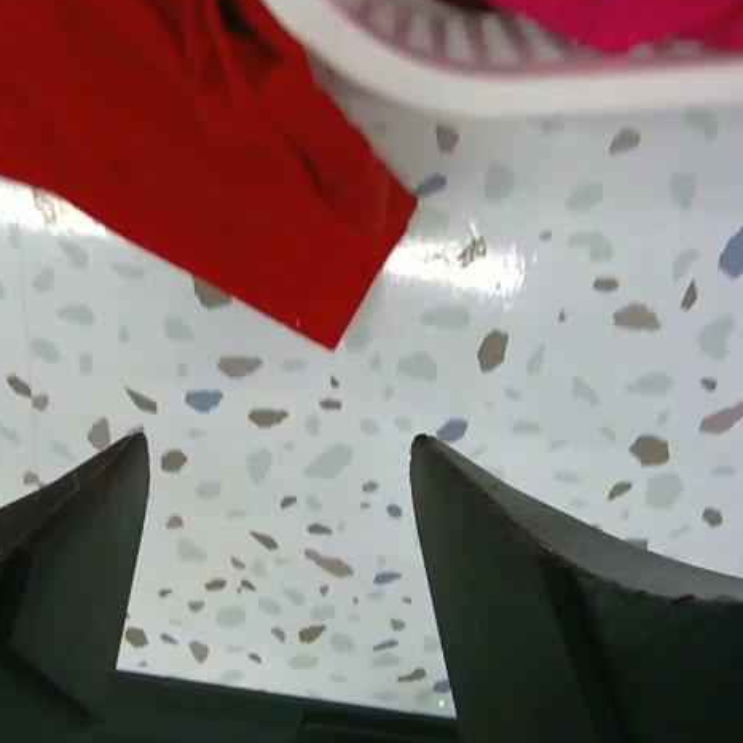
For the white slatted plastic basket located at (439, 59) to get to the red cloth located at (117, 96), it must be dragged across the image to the left.
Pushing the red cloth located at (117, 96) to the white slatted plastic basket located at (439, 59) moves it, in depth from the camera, closer
